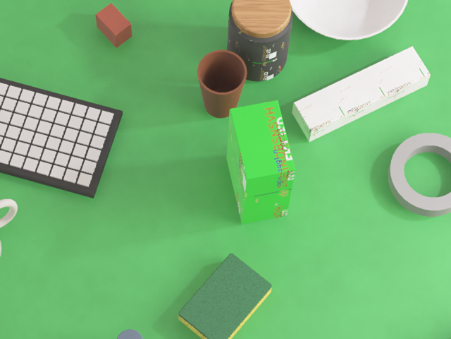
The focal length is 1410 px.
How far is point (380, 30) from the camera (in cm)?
195.2
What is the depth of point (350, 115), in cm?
192.9
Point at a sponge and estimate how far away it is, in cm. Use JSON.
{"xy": [225, 300], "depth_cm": 182.5}
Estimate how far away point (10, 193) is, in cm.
190.1
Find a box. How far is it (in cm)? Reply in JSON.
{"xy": [259, 162], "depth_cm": 175.2}
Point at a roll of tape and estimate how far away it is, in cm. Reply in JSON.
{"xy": [401, 183], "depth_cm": 189.5}
